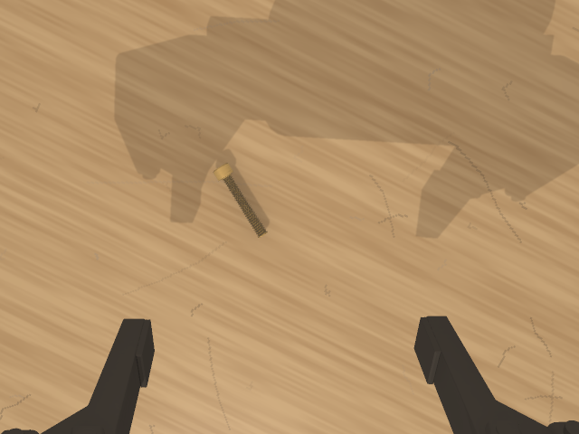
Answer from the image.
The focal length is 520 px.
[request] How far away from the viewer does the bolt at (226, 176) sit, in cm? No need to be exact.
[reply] 17 centimetres
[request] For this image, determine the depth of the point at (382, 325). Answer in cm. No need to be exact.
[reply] 19 centimetres
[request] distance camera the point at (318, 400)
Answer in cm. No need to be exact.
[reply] 19 centimetres
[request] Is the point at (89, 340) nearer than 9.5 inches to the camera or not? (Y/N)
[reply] Y
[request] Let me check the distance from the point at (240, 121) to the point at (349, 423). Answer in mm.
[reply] 115 millimetres
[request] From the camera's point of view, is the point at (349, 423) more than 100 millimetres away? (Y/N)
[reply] Y
